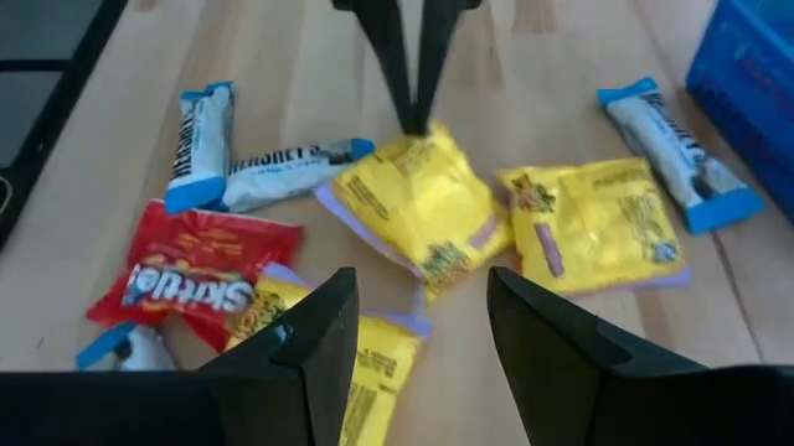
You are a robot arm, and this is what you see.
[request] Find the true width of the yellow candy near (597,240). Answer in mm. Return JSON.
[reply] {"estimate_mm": 67}
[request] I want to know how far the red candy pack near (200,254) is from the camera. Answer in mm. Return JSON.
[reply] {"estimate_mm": 190}
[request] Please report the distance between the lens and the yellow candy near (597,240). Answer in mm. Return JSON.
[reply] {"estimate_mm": 175}
